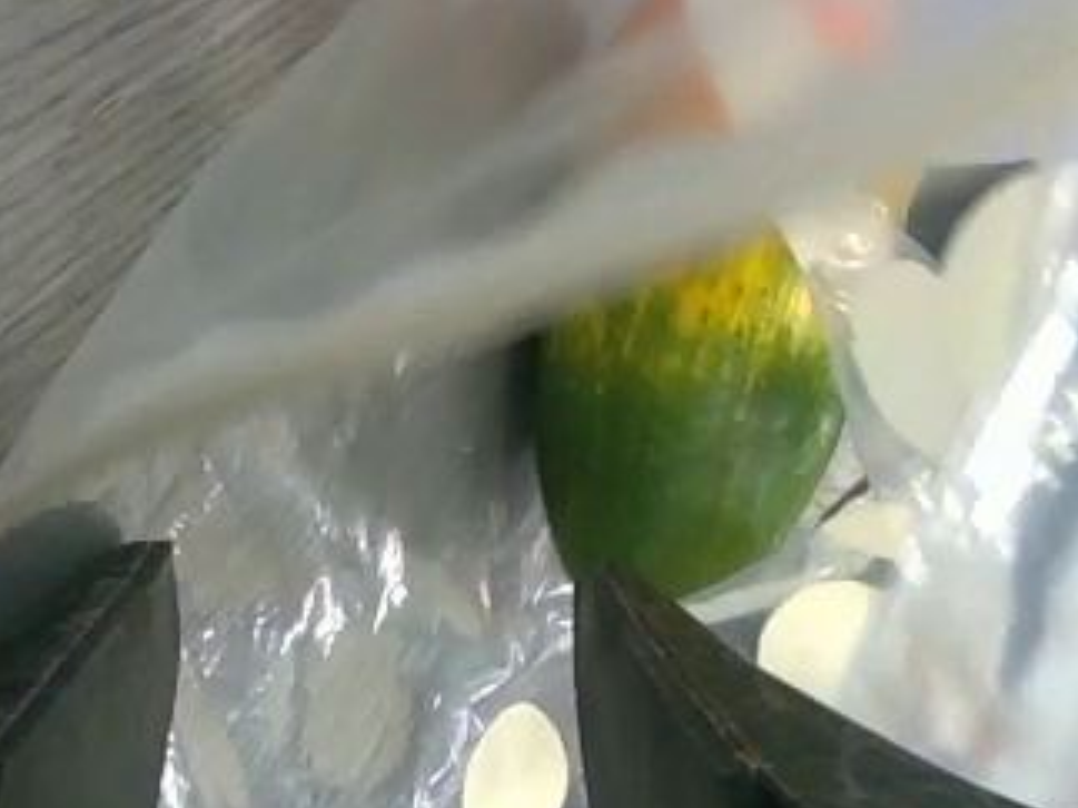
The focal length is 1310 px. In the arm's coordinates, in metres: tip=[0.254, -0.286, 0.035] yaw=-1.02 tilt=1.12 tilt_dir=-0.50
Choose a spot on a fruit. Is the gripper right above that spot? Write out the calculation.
Fruit: at (689, 395)
Where the gripper would land: (197, 524)
Error right in the picture ~ 0.082 m
Error up in the picture ~ -0.004 m
Picture right, in the arm's axes = (cos(yaw), sin(yaw)) = (cos(-1.02), sin(-1.02)) = (0.523, -0.852)
Picture up, in the arm's axes = (-sin(yaw), cos(yaw)) = (0.852, 0.523)
Move = error right * picture right + error up * picture up = 0.082 * (0.523, -0.852) + (-0.004) * (0.852, 0.523) = (0.039, -0.072) m
New position = tip + move = (0.254, -0.286) + (0.039, -0.072) = (0.293, -0.358) m
Distance to move = sqrt(0.039**2 + (-0.072)**2) = 0.082 m
Lined up (within 0.02 m)? 0.082 >= 0.02, so no
